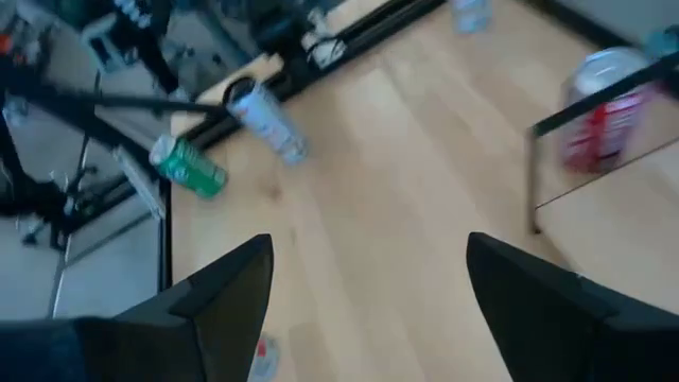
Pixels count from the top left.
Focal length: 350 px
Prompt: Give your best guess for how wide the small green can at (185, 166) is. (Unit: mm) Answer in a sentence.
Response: To grasp the small green can at (185, 166), the gripper must open about 67 mm.

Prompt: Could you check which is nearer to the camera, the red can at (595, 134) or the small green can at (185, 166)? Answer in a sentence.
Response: Of the red can at (595, 134) and the small green can at (185, 166), the lower depth value goes to the red can.

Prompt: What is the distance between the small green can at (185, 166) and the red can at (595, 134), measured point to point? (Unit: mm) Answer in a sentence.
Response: Between the small green can at (185, 166) and the red can at (595, 134), the distance is 546 mm.

